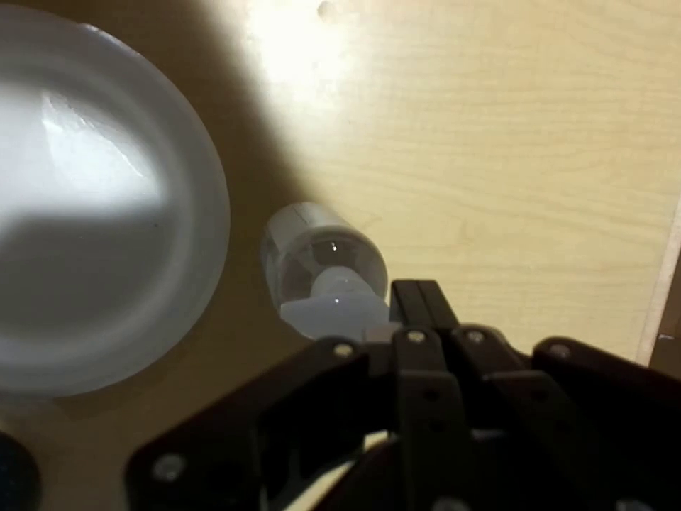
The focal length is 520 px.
[request] Give me the depth of the bottle at [326, 248]. Give it in m. Number only.
[reply] 0.242
[request] how far apart the bottle at [326, 248] and the spot at [99, 169]
Give it in m. Number only.
[reply] 0.151
[request] Along the viewing direction, how far away is the spot at [507, 145]? Give it in m. Number only.
[reply] 0.361
[request] Which is nearer in depth, the spot at [369, 354] or the spot at [160, 353]?
[reply] spot at [369, 354]
[request] Relative to the camera, is the spot at [99, 169] nearer than the spot at [563, 241]?
[reply] yep
[request] The spot at [239, 279] is how far from the spot at [454, 456]? Give it in m. Number only.
[reply] 0.271
[request] What is the depth value of the spot at [239, 279]? Give it in m. Number only.
[reply] 0.338
